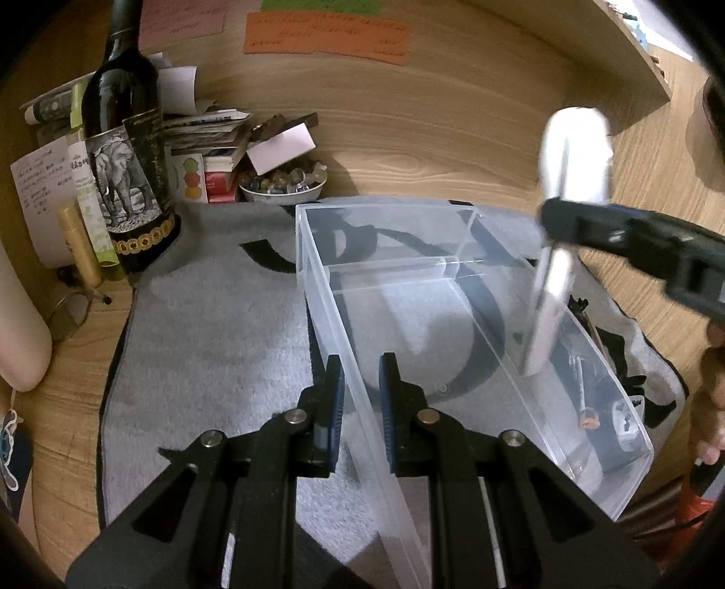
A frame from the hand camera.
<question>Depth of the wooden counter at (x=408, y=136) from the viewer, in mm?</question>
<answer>roughly 357 mm</answer>
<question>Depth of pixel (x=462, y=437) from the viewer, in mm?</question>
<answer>roughly 67 mm</answer>
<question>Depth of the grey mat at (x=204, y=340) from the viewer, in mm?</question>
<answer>roughly 180 mm</answer>
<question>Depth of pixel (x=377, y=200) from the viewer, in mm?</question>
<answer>roughly 360 mm</answer>
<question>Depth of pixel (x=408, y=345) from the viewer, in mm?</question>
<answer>roughly 208 mm</answer>
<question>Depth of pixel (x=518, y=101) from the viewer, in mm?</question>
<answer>roughly 327 mm</answer>
